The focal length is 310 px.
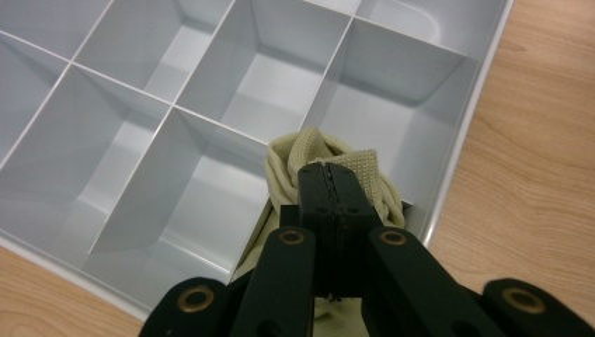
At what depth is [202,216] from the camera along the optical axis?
186mm

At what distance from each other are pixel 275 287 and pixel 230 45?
0.152 meters

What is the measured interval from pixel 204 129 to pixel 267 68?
0.071 meters

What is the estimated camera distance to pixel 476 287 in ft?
0.558

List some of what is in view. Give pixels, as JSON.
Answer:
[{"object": "beige knitted cloth", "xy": [295, 159]}]

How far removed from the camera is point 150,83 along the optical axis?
0.211 meters

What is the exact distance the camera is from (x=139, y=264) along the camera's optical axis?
0.481ft

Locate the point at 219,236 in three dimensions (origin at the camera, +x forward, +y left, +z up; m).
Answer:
(0.182, 0.046, -0.041)

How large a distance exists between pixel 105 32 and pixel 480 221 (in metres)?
0.237

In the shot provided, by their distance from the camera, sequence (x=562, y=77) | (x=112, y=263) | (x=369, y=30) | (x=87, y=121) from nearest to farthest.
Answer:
(x=112, y=263) < (x=369, y=30) < (x=87, y=121) < (x=562, y=77)

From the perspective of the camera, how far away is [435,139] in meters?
0.138

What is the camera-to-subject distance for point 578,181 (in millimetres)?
181

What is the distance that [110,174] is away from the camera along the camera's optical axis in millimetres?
195

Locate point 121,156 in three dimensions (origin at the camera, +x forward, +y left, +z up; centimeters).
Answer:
(19.8, 11.4, 0.8)

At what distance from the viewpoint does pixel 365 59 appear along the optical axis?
17.7 centimetres

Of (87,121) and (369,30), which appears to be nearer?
(369,30)

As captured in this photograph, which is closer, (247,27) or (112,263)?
(112,263)

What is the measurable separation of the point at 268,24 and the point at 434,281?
175 mm
